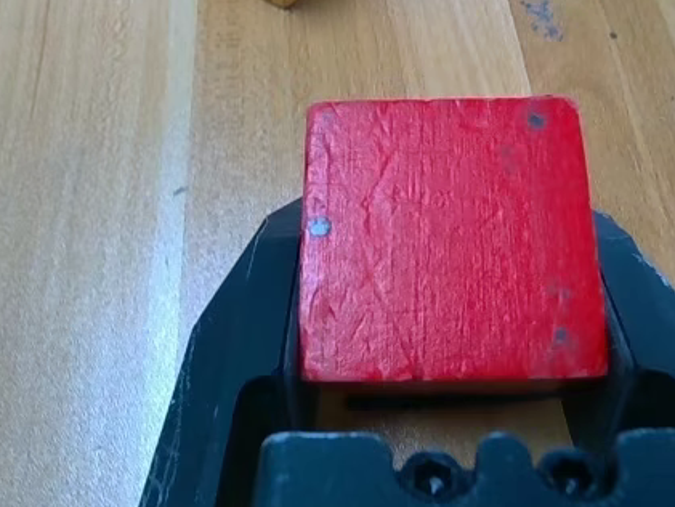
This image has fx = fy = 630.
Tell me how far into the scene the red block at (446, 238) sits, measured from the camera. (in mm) 80 mm from the camera.
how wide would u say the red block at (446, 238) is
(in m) It measures about 0.037 m.
